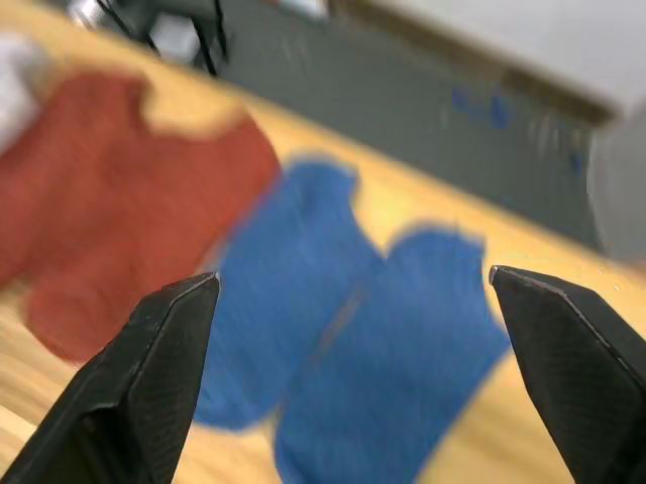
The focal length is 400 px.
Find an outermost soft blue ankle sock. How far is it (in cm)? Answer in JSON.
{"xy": [373, 407], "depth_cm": 20.8}
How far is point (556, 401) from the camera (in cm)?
7.5
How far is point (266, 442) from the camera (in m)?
0.209
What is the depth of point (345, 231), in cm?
24.0
